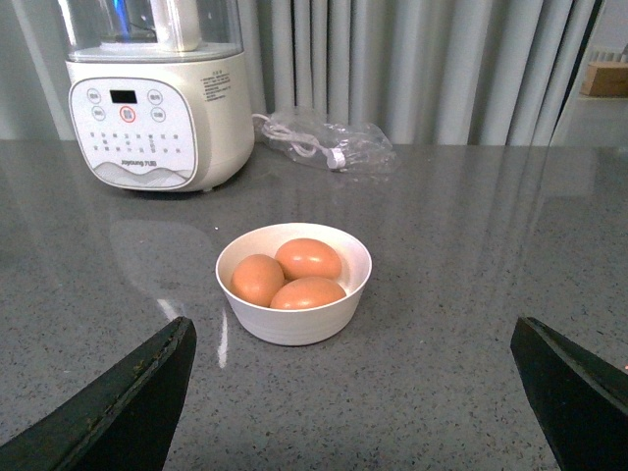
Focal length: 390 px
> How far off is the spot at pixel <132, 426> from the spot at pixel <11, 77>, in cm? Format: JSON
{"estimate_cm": 90.5}
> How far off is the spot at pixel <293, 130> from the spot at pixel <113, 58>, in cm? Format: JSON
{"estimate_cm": 30.9}
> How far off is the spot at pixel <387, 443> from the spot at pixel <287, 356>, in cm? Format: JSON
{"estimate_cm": 9.0}
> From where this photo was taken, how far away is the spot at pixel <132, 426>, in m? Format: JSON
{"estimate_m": 0.074}
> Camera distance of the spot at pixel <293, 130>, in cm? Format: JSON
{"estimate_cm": 67.3}
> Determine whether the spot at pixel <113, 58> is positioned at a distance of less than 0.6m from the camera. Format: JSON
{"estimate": true}
